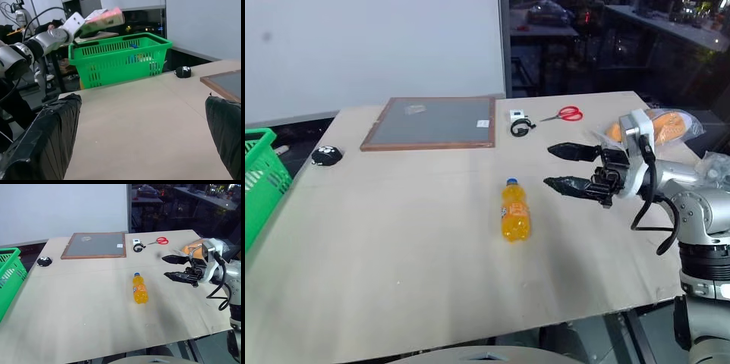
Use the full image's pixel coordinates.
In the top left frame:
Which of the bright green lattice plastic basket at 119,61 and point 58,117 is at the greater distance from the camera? the bright green lattice plastic basket at 119,61
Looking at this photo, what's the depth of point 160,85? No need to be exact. 0.64 metres
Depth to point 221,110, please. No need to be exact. 0.08 metres
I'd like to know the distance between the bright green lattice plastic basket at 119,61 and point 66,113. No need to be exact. 0.62 metres
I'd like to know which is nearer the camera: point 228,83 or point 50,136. point 50,136
